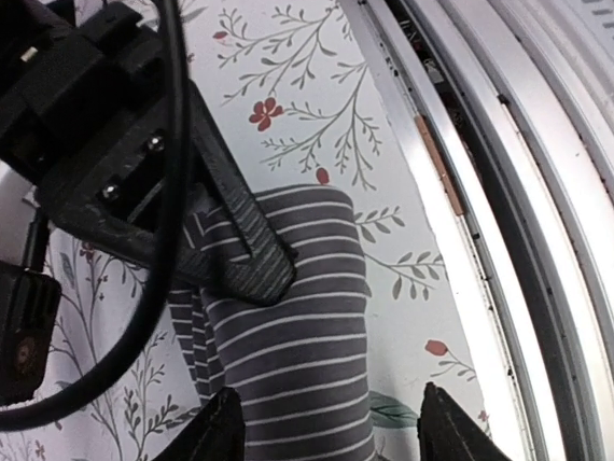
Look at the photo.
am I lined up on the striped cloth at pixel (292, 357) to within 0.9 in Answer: yes
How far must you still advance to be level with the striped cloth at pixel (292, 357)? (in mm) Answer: 15 mm
